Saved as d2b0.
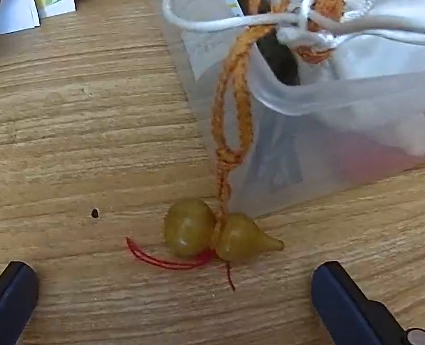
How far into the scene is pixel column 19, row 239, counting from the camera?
11.5 centimeters

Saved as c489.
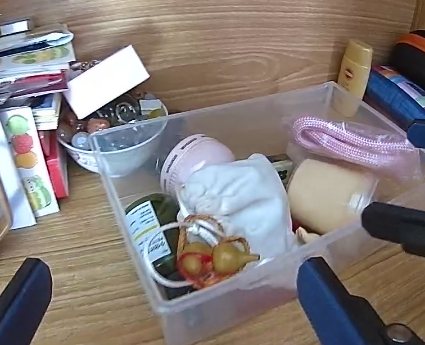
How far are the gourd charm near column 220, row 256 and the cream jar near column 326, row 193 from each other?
11.4 centimeters

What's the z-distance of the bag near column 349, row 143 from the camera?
25.0 centimeters

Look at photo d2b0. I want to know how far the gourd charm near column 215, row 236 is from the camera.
11.4 centimeters

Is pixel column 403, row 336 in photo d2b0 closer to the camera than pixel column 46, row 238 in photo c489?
Yes

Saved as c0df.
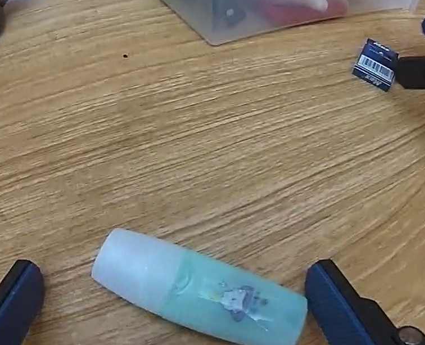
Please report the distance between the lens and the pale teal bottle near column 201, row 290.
10.1 centimeters

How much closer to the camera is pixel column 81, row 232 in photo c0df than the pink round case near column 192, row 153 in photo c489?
13.7 centimeters

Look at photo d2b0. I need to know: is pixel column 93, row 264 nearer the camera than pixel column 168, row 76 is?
Yes

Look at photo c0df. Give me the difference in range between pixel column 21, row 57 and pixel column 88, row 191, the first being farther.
5.0 centimeters

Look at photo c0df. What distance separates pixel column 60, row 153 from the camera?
14.6 centimeters

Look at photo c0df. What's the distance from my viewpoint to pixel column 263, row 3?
19.3 centimeters

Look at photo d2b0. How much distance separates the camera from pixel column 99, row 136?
14.4 centimeters

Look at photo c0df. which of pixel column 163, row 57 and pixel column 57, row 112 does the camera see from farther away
Pixel column 163, row 57

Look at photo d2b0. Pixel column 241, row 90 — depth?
7.0 centimeters

